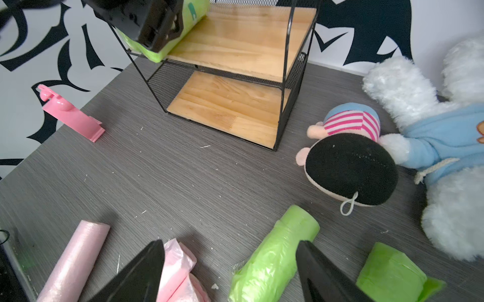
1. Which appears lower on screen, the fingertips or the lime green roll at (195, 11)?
The fingertips.
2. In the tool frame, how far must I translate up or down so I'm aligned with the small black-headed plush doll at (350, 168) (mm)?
27mm down.
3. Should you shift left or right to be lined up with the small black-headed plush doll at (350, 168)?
Right.
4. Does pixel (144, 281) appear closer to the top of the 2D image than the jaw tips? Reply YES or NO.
NO.
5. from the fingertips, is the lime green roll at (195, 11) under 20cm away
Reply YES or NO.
NO.
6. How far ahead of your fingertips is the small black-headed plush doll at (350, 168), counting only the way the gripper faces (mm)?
126mm.
